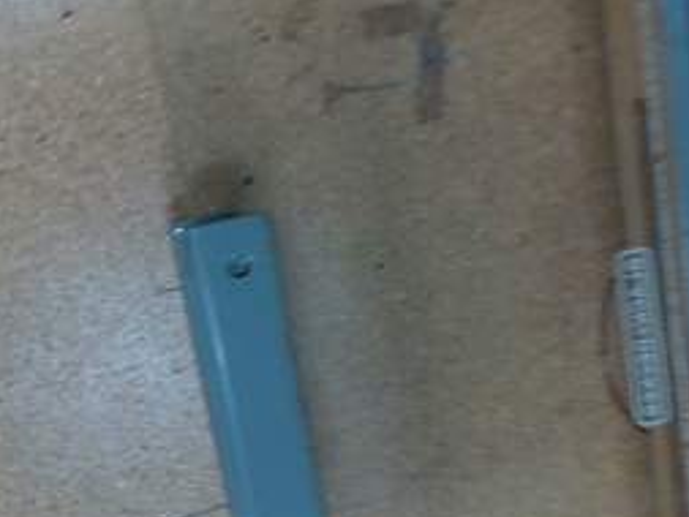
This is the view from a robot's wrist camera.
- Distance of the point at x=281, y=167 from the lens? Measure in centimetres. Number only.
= 30.3
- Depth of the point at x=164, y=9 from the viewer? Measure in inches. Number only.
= 11.3
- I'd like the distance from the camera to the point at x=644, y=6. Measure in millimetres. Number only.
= 258
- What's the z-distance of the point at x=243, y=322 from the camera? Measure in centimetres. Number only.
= 24.0
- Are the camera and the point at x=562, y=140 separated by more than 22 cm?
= yes
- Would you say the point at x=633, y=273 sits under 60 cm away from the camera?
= yes
